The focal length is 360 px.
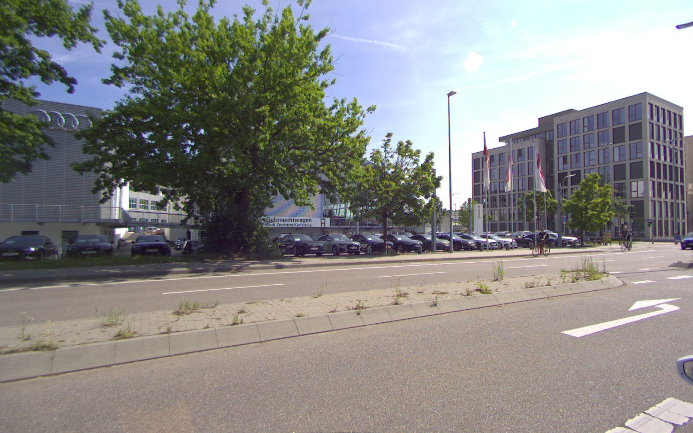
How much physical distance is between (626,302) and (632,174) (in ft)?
256

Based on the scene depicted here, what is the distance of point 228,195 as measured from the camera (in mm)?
17654

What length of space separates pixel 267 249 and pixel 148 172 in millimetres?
6636

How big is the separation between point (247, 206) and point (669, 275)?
16331mm

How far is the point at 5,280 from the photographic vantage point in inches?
399

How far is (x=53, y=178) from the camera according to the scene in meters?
28.6

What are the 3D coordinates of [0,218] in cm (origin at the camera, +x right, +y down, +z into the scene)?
(-2654, -2, 2706)

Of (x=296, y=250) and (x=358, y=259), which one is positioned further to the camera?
(x=296, y=250)

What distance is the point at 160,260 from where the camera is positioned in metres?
14.4

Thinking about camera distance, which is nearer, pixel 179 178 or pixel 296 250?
pixel 179 178

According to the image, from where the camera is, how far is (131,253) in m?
16.0

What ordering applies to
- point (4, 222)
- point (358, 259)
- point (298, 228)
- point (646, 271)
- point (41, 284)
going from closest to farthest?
point (41, 284)
point (646, 271)
point (358, 259)
point (4, 222)
point (298, 228)

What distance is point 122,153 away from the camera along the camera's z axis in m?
14.1

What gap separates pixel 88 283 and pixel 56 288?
78 centimetres

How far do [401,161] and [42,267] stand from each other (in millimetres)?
17512

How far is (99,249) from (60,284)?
7.36m

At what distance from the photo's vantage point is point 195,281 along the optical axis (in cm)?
947

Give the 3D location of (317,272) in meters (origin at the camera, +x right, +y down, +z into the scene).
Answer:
(-1.02, 1.66, 11.54)

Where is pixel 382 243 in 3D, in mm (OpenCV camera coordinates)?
(2161, 1497, 22781)

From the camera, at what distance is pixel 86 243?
16952 mm

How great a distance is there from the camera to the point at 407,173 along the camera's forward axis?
73.1ft

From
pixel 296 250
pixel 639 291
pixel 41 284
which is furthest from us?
pixel 296 250

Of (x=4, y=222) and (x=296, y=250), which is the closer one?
(x=296, y=250)
